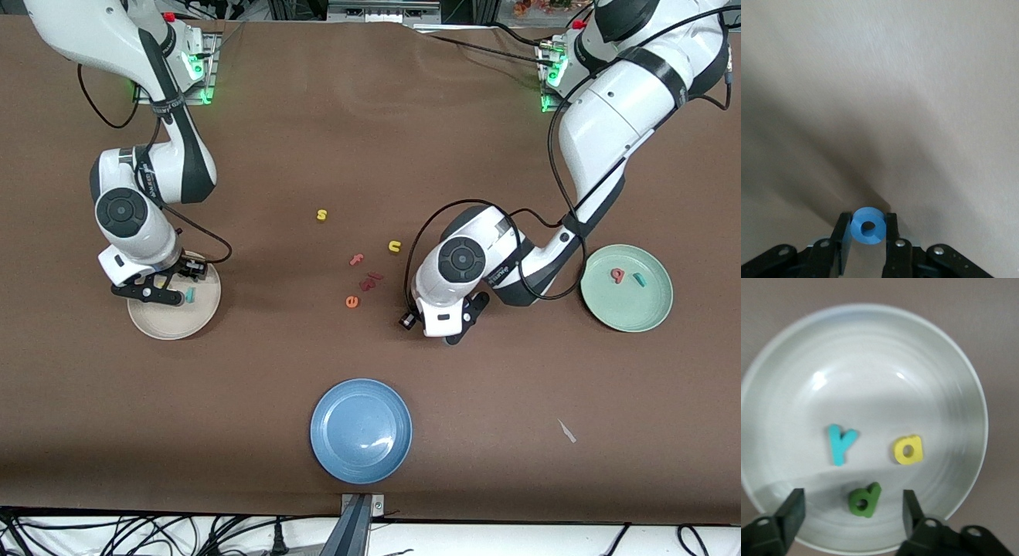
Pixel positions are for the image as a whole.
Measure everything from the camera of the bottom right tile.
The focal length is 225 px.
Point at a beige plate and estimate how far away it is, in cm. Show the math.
Pixel: (856, 353)
Edges: (747, 493), (970, 363)
Size in pixels = sqrt((970 - 747)^2 + (493 - 363)^2) = 258 px
Actual size ≈ 19.6 cm
Depth = focal length * actual size / size in pixels = 225 * 19.6 / 258 = 17.1 cm
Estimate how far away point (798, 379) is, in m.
0.17
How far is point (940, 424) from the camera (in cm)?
19.7
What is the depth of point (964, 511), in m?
0.23
